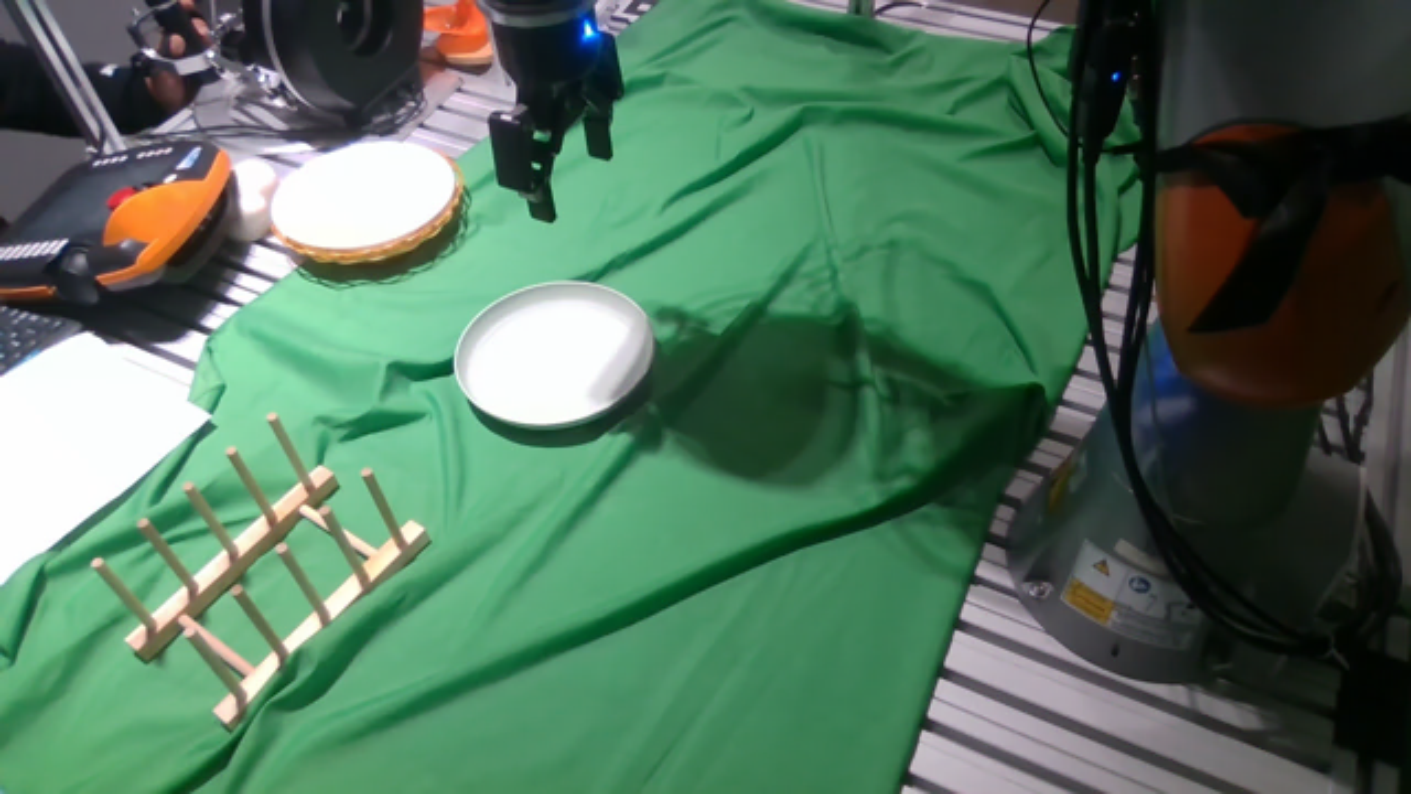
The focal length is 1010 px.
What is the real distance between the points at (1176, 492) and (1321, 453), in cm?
9.3
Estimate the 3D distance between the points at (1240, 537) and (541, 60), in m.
0.572
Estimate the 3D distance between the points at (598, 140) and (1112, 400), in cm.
45.6
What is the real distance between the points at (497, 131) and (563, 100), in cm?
5.8
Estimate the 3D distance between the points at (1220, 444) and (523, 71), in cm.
53.7
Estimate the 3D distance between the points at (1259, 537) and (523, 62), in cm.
59.4
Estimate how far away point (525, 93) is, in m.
0.739
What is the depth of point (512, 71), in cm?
73.2
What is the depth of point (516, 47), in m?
0.713
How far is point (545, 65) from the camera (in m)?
0.718
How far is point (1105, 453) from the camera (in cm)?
69.5
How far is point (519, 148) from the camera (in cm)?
73.5
